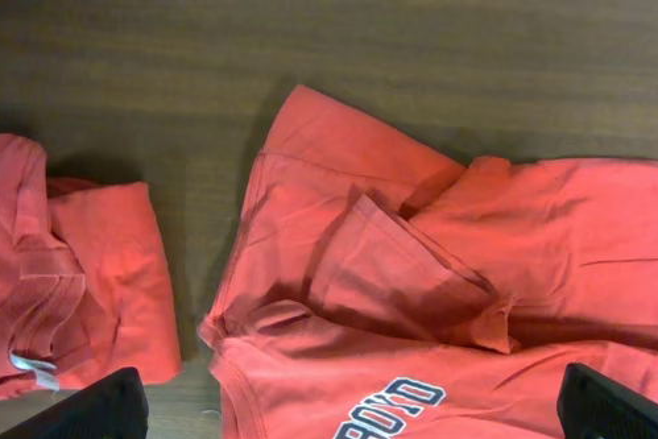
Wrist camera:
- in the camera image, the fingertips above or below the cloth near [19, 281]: below
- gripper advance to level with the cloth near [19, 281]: 223 millimetres
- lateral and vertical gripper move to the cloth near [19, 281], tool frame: 275 millimetres to the left; 112 millimetres down
